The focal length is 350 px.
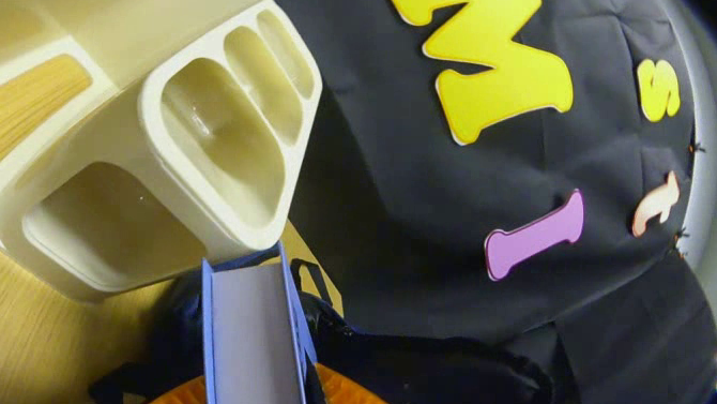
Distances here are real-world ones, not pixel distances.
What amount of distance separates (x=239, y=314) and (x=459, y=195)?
56.0 centimetres

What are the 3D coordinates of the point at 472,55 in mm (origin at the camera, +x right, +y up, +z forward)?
(200, 269, 486)

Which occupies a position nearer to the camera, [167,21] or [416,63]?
[167,21]

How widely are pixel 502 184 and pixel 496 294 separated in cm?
28.5

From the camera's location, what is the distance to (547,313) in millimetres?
656

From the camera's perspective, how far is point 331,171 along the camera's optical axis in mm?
571

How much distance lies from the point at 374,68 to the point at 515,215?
424mm

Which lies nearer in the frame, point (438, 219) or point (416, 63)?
point (416, 63)

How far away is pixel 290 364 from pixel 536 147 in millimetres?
631

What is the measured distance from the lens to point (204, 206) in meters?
0.108

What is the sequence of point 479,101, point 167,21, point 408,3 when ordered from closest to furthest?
point 167,21, point 408,3, point 479,101

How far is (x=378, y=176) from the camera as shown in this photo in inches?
22.98

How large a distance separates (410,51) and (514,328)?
662 millimetres

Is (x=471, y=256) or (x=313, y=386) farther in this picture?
(x=471, y=256)

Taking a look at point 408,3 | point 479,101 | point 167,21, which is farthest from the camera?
point 479,101

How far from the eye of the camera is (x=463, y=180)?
0.602 meters

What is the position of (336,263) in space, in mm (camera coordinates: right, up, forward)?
(-45, -149, 722)

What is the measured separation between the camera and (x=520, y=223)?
0.657 meters

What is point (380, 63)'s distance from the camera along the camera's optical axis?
1.562 feet

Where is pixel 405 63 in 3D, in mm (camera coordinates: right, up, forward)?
(83, 239, 482)

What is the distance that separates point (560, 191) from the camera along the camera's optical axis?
0.628 metres

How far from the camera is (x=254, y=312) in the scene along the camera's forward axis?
0.115 m
